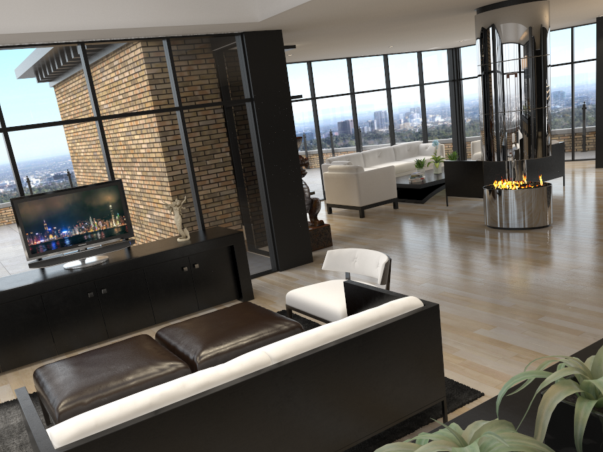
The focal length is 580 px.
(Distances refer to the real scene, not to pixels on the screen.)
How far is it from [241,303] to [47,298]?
1.86 metres

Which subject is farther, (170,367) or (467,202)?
(467,202)

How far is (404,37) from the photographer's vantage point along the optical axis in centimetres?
985

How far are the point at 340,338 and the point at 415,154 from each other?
10.7 metres

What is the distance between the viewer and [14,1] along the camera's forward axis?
4906mm

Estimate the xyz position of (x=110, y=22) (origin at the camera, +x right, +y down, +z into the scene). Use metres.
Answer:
(-1.66, -1.77, 5.31)

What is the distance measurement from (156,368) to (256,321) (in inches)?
31.5

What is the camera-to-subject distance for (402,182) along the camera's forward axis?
10.8 metres

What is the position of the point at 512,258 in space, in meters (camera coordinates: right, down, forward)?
(2.30, 0.35, 6.35)

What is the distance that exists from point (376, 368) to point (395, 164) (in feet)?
31.5

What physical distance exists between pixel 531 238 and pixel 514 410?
6.09 metres

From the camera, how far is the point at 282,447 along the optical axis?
2.65 m

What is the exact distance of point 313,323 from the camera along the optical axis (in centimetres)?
516

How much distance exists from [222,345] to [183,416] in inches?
54.3

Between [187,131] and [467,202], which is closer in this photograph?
[187,131]

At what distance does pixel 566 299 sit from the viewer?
4.93 meters

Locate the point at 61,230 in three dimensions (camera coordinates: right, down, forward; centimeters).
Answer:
(-219, 4, 536)

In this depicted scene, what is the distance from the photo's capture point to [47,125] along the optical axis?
5645 millimetres

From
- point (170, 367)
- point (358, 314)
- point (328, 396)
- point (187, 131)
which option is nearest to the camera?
point (328, 396)

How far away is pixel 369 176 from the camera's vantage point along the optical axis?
32.0 feet

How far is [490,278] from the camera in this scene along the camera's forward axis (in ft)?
18.9

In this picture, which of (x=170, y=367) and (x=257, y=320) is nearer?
(x=170, y=367)

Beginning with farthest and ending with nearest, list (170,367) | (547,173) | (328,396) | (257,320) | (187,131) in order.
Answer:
(547,173)
(187,131)
(257,320)
(170,367)
(328,396)
